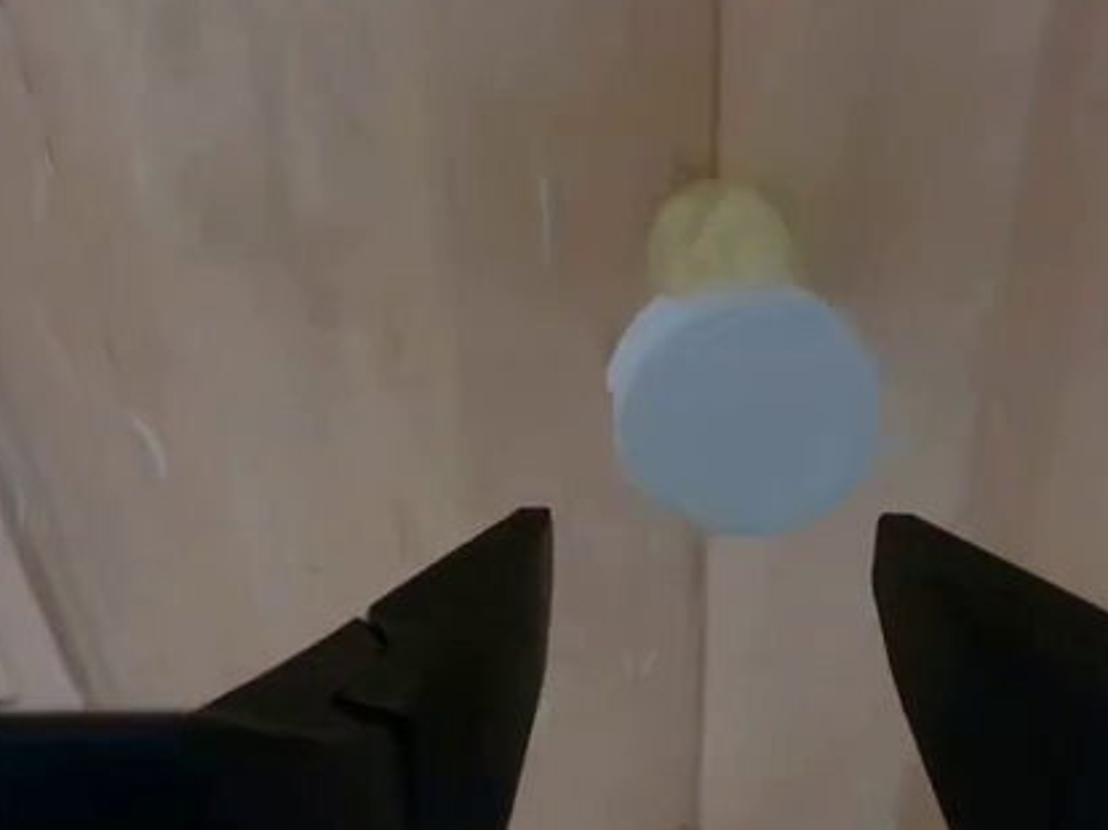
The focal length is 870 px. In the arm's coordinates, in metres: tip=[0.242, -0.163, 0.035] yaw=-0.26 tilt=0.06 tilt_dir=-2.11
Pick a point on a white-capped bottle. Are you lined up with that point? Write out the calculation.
White-capped bottle: at (743, 404)
Spot straight below the gripper: (711, 398)
Offset right in the image ≈ 0.001 m
Offset up in the image ≈ 0.024 m
Image right, in the arm's axes = (cos(yaw), sin(yaw)) = (cos(-0.26), sin(-0.26)) = (0.966, -0.257)
Image up, in the arm's axes = (-sin(yaw), cos(yaw)) = (0.257, 0.966)
Move = offset right × image right + offset up × image up = 0.001 × (0.966, -0.257) + 0.024 × (0.257, 0.966) = (0.007, 0.023) m
Target = tip + move = (0.242, -0.163) + (0.007, 0.023) = (0.249, -0.140) m
Distance to move = √(0.007² + 0.023²) = 0.024 m
Lined up (within 0.02 m)? 0.024 ≥ 0.02, so no
